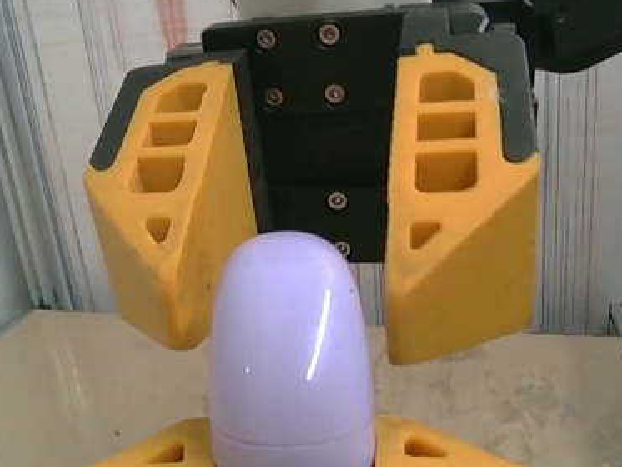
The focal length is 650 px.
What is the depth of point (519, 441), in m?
0.53
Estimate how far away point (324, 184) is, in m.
0.18
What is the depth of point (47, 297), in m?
0.92
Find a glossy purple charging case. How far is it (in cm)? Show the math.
Location: (292, 367)
Edges: (209, 413), (374, 413)
Size in the image = 374 - 209 = 165 px
Real size ≈ 1.9 cm
Depth = focal length · real size / size in the image = 650 · 1.9 / 165 = 7.5 cm
